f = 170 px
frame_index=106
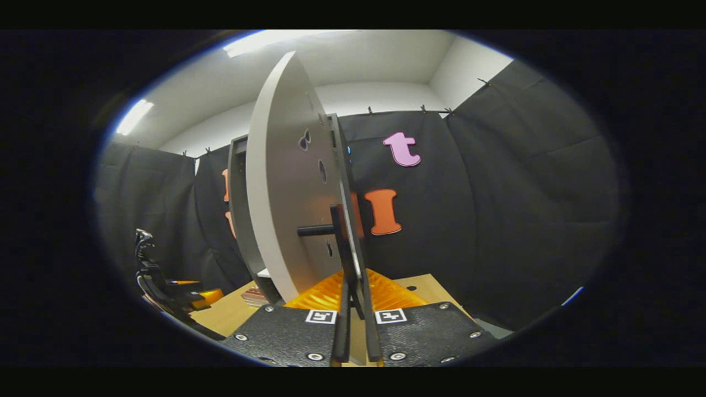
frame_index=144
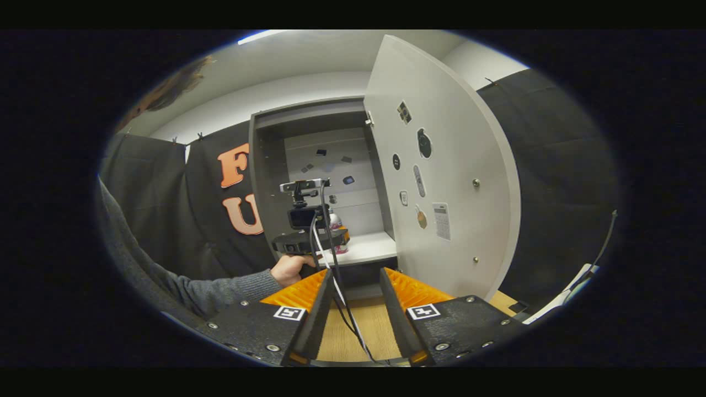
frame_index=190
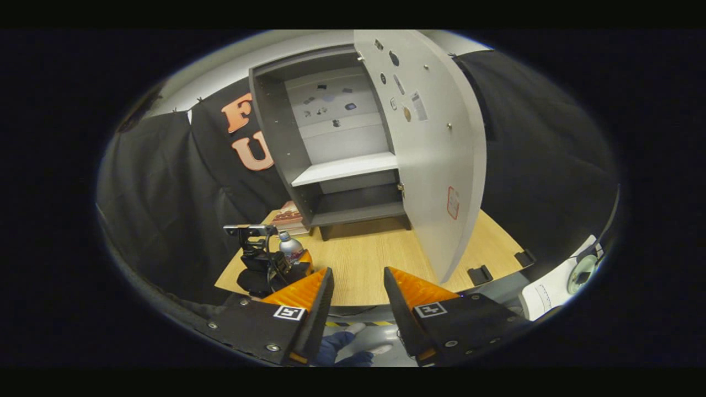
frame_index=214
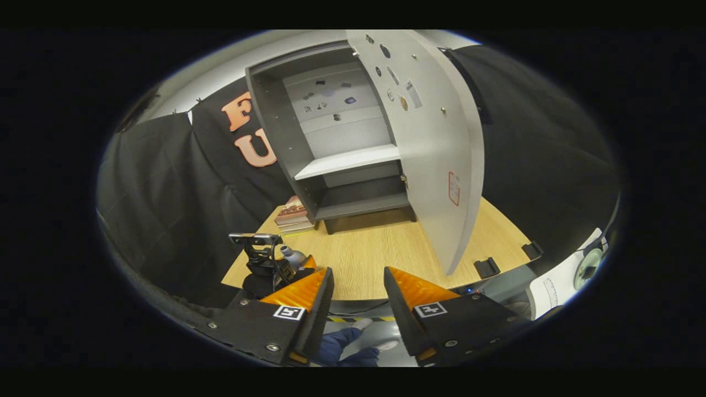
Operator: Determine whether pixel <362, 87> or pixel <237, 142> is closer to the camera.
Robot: pixel <362, 87>
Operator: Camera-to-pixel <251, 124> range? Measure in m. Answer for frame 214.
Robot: 0.785
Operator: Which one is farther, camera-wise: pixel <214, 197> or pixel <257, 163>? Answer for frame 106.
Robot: pixel <214, 197>
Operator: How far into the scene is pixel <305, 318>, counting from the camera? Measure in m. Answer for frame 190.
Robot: 0.070
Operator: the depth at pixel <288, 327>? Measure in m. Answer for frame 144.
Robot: 0.056
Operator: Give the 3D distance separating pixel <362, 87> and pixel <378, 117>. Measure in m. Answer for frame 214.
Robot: 0.223
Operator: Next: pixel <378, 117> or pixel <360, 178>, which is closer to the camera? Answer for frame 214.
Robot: pixel <378, 117>
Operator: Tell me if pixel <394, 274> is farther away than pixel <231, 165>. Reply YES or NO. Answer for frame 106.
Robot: YES
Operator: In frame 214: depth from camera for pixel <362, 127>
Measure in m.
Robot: 0.780
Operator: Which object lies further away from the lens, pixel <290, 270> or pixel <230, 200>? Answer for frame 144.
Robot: pixel <230, 200>
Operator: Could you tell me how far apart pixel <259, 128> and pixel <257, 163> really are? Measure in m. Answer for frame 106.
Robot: 0.032
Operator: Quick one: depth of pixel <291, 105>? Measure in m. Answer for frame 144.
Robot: 0.422
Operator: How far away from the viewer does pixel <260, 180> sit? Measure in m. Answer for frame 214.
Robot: 1.064
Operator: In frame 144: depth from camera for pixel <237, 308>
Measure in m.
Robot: 0.059
